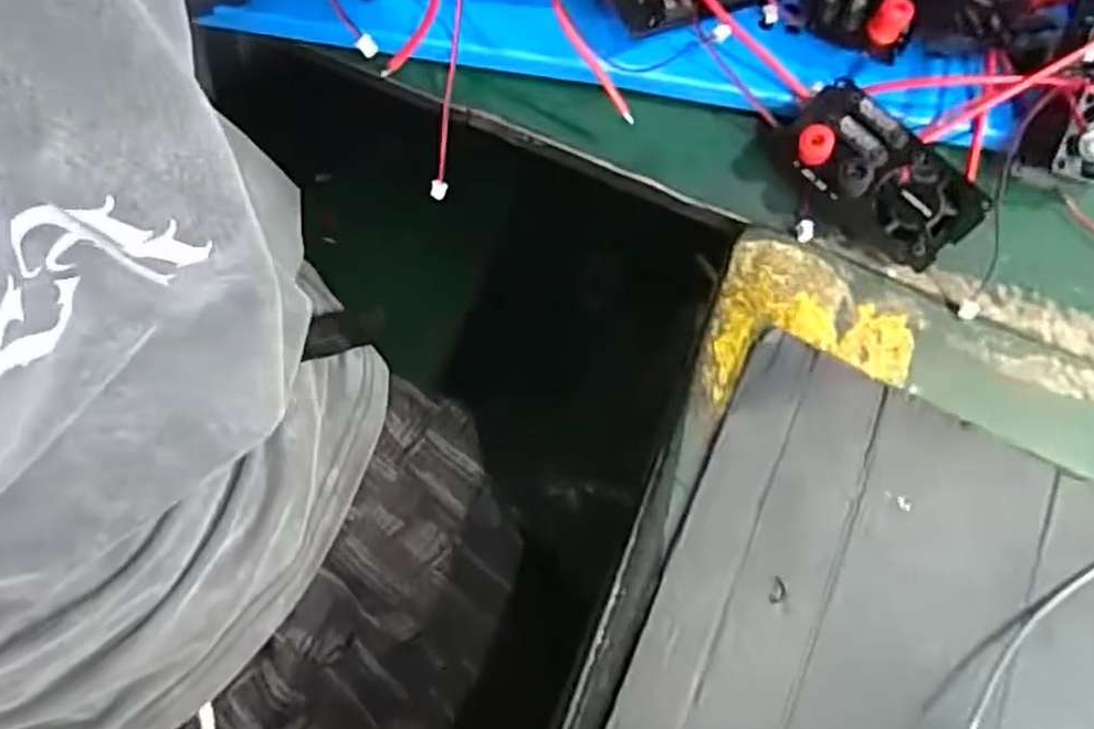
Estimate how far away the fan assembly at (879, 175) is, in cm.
40.4
